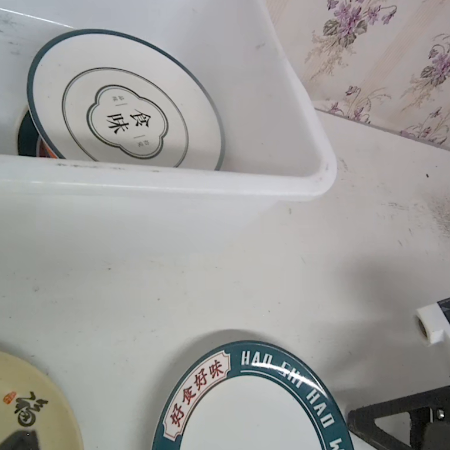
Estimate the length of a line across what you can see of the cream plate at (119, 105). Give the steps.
Physical size ~ 17.4 cm
Edges: (27, 90), (213, 104)
Size in pixels = sqrt((213 - 27)**2 + (104 - 90)**2) = 187 px
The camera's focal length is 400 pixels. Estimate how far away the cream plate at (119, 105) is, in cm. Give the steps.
Depth = focal length * physical size / size in pixels = 400 * 17.4 / 187 = 37.2 cm
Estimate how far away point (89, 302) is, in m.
0.31
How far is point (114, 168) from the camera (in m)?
0.20
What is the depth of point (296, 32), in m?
0.55
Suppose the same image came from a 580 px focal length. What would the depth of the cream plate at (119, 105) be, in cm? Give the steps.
Depth = focal length * physical size / size in pixels = 580 * 17.4 / 187 = 54.0 cm
